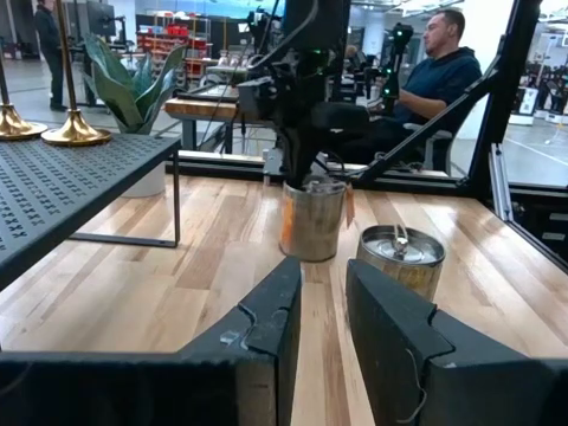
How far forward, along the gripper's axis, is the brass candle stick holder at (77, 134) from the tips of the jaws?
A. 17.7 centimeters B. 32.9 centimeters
B.
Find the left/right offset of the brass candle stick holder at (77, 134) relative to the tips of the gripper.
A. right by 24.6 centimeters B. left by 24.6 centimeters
B.
